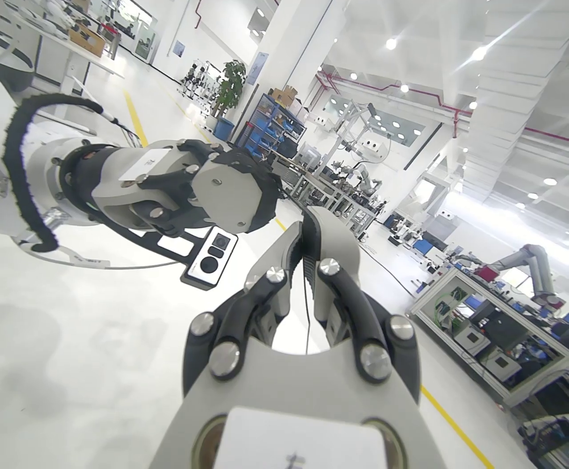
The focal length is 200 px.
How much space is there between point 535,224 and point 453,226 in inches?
65.27

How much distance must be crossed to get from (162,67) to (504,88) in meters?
8.055

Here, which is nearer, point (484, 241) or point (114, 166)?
point (114, 166)

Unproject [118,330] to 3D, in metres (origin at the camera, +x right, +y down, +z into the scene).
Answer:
(-0.254, 0.154, 0.275)

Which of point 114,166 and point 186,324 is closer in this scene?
point 114,166

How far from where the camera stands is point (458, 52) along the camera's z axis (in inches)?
151.30

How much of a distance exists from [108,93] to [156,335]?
4.286 m

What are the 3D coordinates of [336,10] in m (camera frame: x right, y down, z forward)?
(0.813, -4.898, 4.646)

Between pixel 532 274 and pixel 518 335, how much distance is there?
782 millimetres

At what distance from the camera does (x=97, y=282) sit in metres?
0.308

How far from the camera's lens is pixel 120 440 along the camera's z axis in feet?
0.657

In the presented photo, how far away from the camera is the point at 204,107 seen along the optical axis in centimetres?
543.0

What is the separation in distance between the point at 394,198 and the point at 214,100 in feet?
19.577

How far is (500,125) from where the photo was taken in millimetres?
3967

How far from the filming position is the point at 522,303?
2.447 m

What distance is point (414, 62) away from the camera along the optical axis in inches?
187.45

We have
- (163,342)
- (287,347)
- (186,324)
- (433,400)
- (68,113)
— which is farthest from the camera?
(68,113)

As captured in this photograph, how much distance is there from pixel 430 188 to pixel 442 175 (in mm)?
547

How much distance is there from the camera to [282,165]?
4.285 m

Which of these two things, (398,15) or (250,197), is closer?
(250,197)

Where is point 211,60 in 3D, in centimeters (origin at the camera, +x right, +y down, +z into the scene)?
(-265.5, -467.6, 582.1)

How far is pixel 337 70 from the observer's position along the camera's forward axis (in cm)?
645.5

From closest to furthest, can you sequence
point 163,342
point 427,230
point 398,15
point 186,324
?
point 163,342
point 186,324
point 398,15
point 427,230
